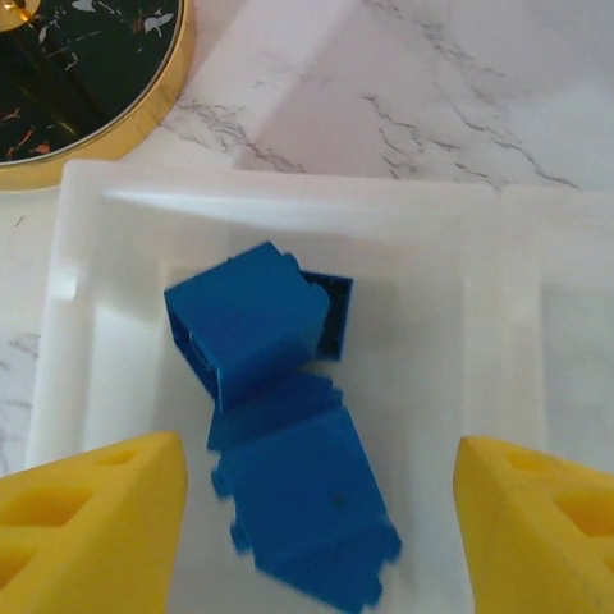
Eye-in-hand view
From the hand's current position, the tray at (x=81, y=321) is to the left.
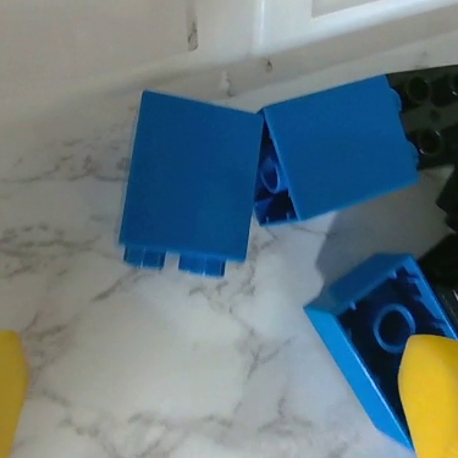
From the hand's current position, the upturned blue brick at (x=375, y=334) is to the right.
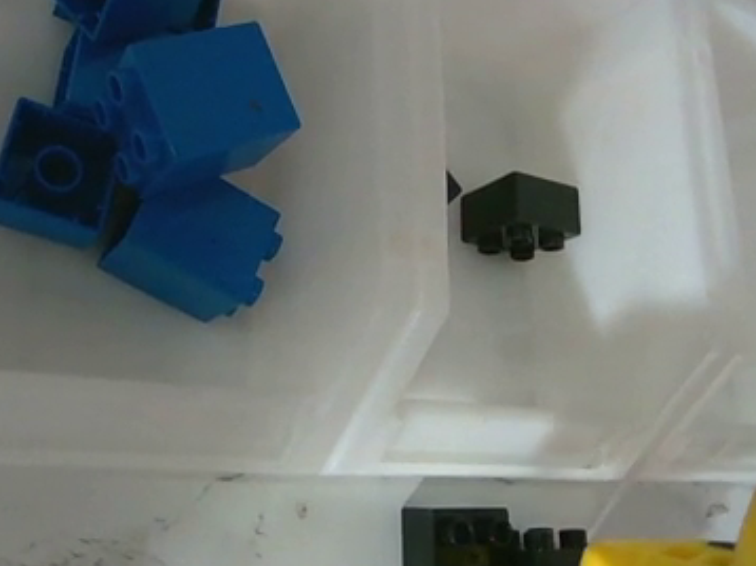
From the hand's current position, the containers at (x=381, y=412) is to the right.
